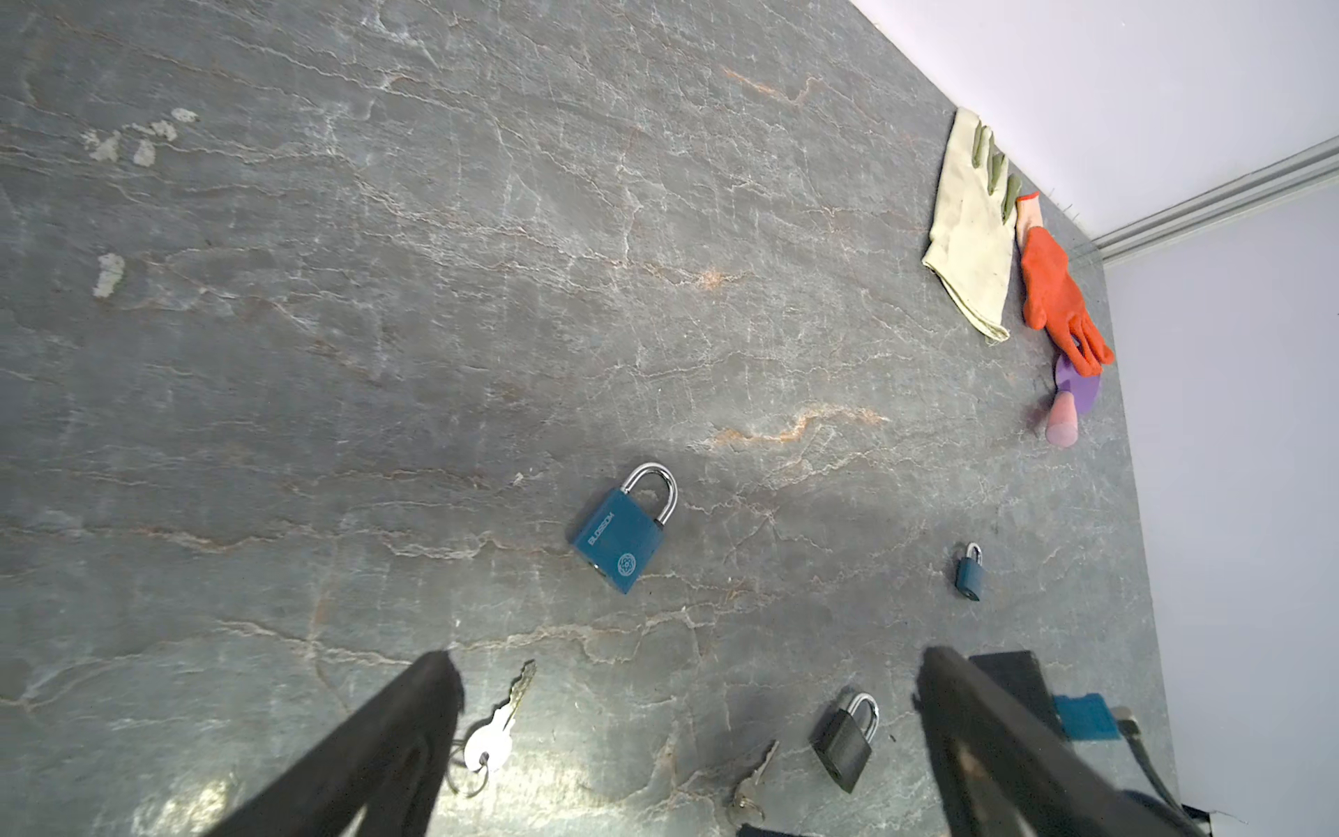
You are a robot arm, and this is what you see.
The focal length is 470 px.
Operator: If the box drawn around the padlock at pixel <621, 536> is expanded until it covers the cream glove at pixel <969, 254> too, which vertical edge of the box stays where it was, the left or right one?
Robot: Left
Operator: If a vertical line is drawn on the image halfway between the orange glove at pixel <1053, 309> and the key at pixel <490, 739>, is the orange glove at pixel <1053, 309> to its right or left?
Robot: Right
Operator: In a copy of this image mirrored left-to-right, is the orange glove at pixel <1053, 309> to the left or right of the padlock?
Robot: Left
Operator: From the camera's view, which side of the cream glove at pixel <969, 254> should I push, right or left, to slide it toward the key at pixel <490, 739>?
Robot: Right
